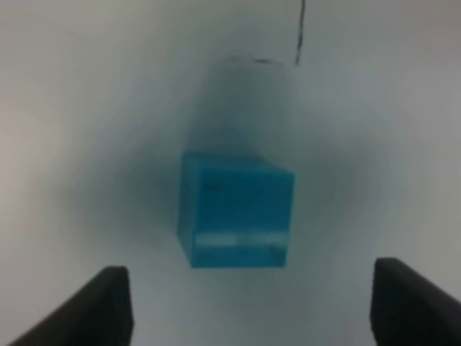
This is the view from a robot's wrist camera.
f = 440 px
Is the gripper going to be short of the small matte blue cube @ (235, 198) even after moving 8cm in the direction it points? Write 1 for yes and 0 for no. 0
